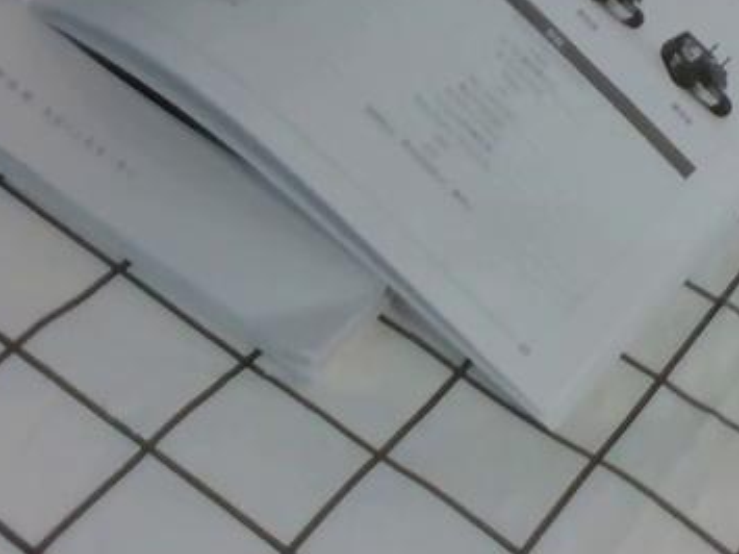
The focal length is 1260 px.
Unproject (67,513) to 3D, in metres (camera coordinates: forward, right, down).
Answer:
(0.336, -0.079, 0.062)

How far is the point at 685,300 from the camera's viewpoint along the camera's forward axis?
40.8cm

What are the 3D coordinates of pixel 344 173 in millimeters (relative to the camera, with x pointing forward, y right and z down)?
(382, -7, -31)

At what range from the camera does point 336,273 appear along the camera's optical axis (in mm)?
377

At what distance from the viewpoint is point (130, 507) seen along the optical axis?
1.111 feet

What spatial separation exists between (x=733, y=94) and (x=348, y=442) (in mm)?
205

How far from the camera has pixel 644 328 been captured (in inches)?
15.68

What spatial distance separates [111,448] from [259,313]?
0.056 m

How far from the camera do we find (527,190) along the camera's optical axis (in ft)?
1.327

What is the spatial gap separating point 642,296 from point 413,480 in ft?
0.341

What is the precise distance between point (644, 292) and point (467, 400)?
76 millimetres

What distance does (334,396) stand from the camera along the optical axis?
0.366 metres

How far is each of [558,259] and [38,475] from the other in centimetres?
16.8

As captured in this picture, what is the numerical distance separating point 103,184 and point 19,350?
57 millimetres

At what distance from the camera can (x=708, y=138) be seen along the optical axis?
444 millimetres

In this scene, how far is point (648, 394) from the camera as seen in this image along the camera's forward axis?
0.384 m

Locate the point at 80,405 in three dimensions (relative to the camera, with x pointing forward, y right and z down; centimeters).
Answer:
(35.4, -7.9, 3.5)

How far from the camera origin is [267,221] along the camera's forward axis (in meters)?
0.383
